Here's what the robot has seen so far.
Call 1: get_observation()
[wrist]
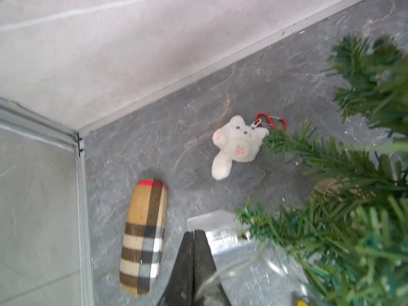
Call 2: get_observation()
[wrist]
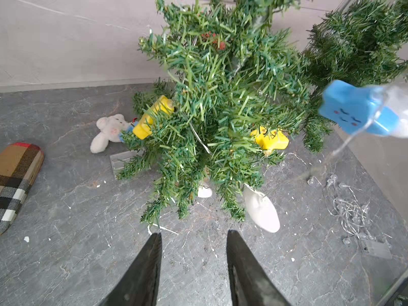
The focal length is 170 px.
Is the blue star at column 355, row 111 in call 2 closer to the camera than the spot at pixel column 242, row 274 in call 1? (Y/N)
Y.
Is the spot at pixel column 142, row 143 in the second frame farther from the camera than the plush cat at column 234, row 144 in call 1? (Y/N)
N.
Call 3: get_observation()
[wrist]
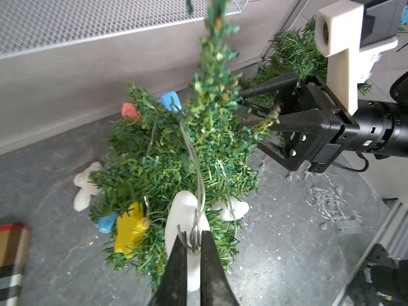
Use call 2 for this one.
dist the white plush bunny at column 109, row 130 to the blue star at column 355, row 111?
0.409 m.
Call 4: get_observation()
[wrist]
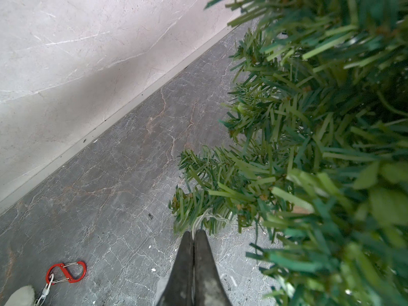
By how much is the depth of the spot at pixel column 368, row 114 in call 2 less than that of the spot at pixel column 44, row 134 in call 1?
0.213 m.
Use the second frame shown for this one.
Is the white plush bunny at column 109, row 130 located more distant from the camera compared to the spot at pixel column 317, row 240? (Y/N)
N.
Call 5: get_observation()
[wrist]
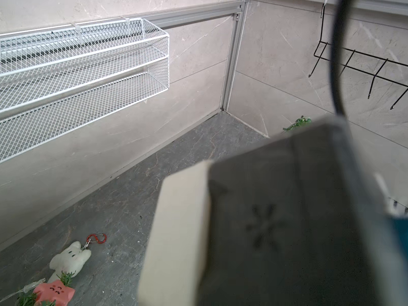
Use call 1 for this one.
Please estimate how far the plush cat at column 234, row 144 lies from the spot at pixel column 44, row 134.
0.418 m.
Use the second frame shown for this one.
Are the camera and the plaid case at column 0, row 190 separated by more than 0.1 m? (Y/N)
Y.
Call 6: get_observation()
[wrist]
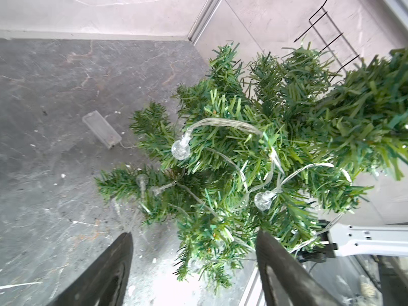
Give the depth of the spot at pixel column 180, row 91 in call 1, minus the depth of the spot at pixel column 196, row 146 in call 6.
0.211 m.
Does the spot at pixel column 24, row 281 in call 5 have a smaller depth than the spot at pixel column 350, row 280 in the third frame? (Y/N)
Y.
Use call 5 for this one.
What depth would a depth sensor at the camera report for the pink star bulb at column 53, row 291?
0.275 m.
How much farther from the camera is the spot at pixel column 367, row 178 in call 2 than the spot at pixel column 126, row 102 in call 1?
0.234 m.
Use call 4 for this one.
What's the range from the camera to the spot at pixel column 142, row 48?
0.319 m.
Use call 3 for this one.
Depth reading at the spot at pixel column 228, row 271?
0.412 m.
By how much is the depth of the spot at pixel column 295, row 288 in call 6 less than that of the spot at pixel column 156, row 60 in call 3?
0.400 m.
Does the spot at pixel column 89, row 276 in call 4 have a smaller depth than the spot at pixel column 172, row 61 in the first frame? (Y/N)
Y.
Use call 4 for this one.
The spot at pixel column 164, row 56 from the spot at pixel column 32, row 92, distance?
0.242 m.
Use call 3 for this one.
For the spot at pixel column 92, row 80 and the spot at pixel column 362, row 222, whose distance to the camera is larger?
The spot at pixel column 362, row 222.
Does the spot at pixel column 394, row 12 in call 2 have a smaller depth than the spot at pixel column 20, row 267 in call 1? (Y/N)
N.
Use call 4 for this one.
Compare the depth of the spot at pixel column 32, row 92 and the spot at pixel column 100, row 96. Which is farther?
The spot at pixel column 100, row 96.
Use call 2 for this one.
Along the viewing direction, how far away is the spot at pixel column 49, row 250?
0.288 m.
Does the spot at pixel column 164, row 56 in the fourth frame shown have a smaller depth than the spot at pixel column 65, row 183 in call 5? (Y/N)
Y.
